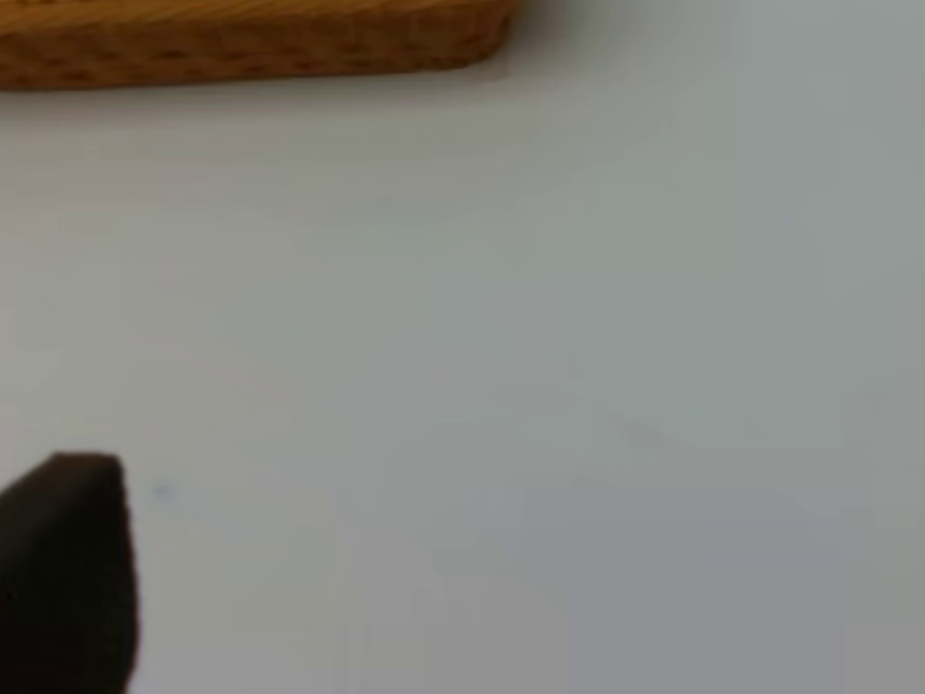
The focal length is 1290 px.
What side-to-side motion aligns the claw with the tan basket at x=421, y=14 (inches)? 2.3 in left
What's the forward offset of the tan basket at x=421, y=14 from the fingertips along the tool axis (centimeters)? Around 38.0 cm
